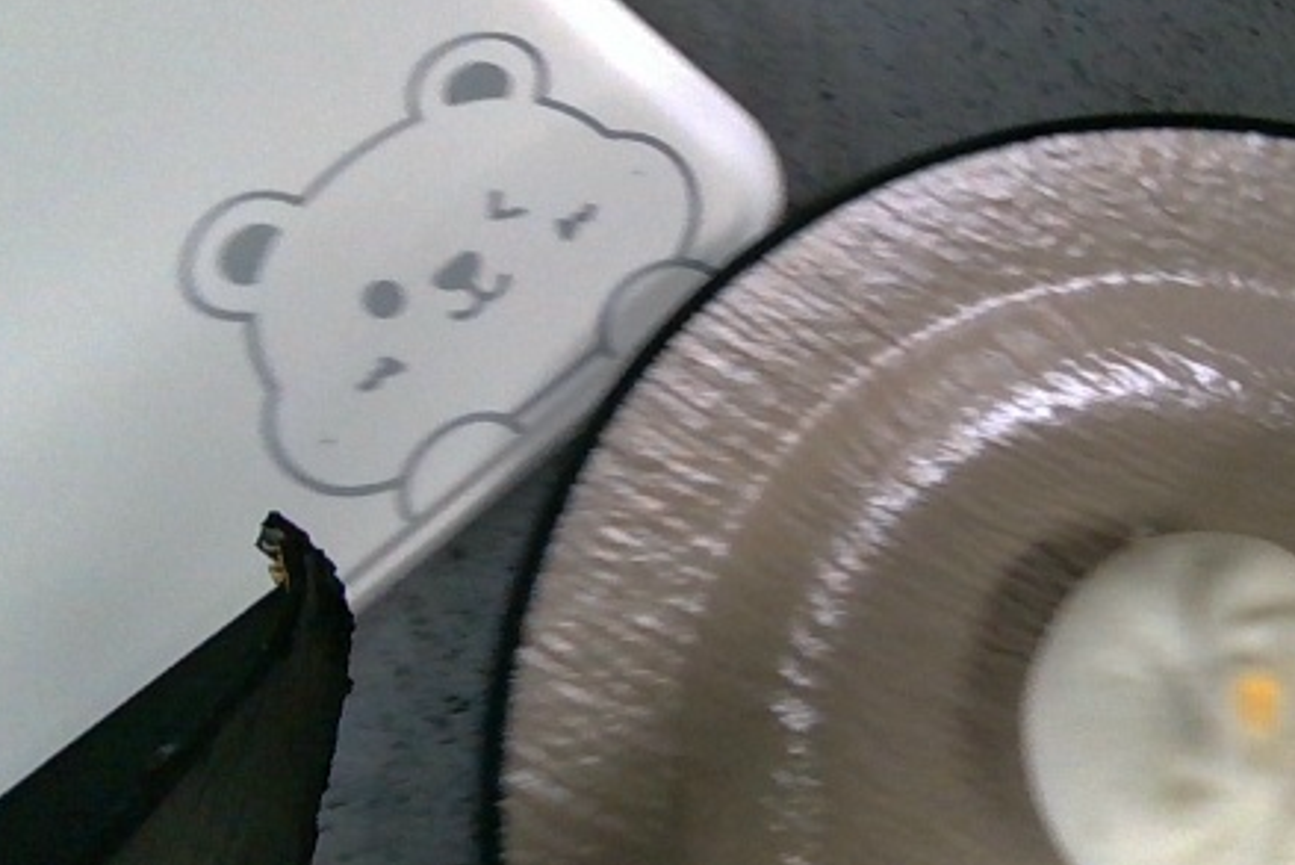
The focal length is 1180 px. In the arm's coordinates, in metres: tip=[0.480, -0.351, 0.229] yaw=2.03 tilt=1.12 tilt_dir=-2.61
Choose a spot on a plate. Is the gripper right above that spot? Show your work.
Plate: pixel (1048, 349)
Spot straight below the gripper: (846, 847)
Offset right in the picture ≈ 0.039 m
Offset up in the picture ≈ 0.080 m
Picture right, in the arm's axes = (cos(yaw), sin(yaw)) = (cos(2.03), sin(2.03)) = (-0.443, 0.896)
Picture up, in the arm's axes = (-sin(yaw), cos(yaw)) = (-0.896, -0.443)
Move = offset right × picture right + offset up × picture up = 0.039 × (-0.443, 0.896) + 0.080 × (-0.896, -0.443) = (-0.089, 0.000) m
Goal = tip + move = (0.480, -0.351) + (-0.089, 0.000) = (0.391, -0.351) m
Distance to move = √((-0.089)² + 0.000²) = 0.089 m
Lined up (within 0.02 m)? 0.089 ≥ 0.02, so no
